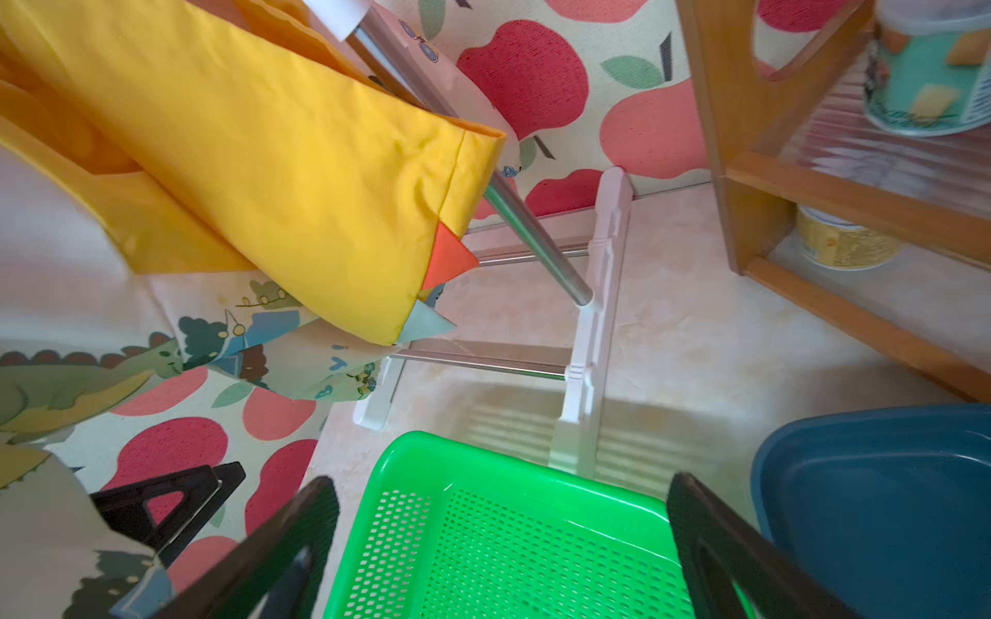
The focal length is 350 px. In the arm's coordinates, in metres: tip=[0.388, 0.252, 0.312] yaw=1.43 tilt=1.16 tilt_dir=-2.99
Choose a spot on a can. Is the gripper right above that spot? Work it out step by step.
Can: at (841, 246)
Spot straight below the gripper: (692, 541)
Gap right in the picture ~ 0.176 m
Gap up in the picture ~ 0.185 m
Picture right, in the arm's axes = (cos(yaw), sin(yaw)) = (cos(1.43), sin(1.43)) = (0.140, 0.990)
Picture up, in the arm's axes = (-sin(yaw), cos(yaw)) = (-0.990, 0.140)
Move = gap right * picture right + gap up * picture up = 0.176 * (0.140, 0.990) + 0.185 * (-0.990, 0.140) = (-0.159, 0.200) m
New position = tip + move = (0.388, 0.252) + (-0.159, 0.200) = (0.229, 0.452) m
Distance to move = sqrt((-0.159)**2 + 0.200**2) = 0.256 m
Lined up (within 0.02 m)? 0.256 >= 0.02, so no
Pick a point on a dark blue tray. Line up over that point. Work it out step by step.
Dark blue tray: at (872, 486)
Spot straight below the gripper: (692, 541)
Gap right in the picture ~ 0.130 m
Gap up in the picture ~ 0.030 m
Picture right, in the arm's axes = (cos(yaw), sin(yaw)) = (cos(1.43), sin(1.43)) = (0.140, 0.990)
Picture up, in the arm's axes = (-sin(yaw), cos(yaw)) = (-0.990, 0.140)
Move = gap right * picture right + gap up * picture up = 0.130 * (0.140, 0.990) + 0.030 * (-0.990, 0.140) = (-0.011, 0.133) m
New position = tip + move = (0.388, 0.252) + (-0.011, 0.133) = (0.377, 0.385) m
Distance to move = sqrt((-0.011)**2 + 0.133**2) = 0.133 m
Lined up before moving (within 0.02 m)? 0.133 >= 0.02, so no
